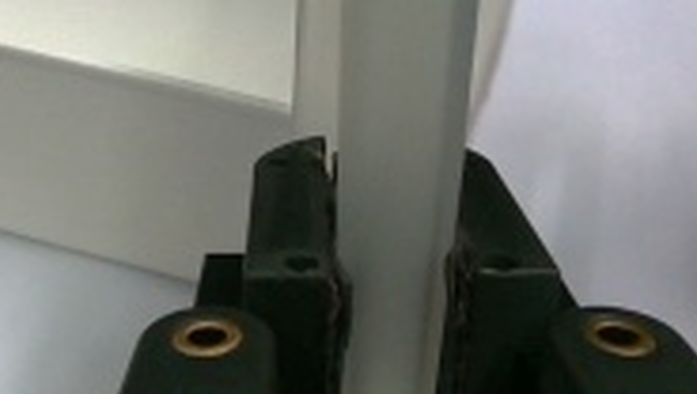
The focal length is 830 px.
Query: Compute the norm of the vector from pixel column 691, row 123 to the thin case near column 395, row 13.
Result: roughly 29.7 cm
Query: I'm trying to figure out if pixel column 270, row 202 or the thin case near column 395, row 13 is closer to the camera. Which?
Result: the thin case near column 395, row 13
Query: What's the camera depth reading for pixel column 13, row 51?
Result: roughly 20.4 cm
Query: Please tell me the depth of pixel column 577, row 350 as seen from the camera.
Result: roughly 7.4 cm
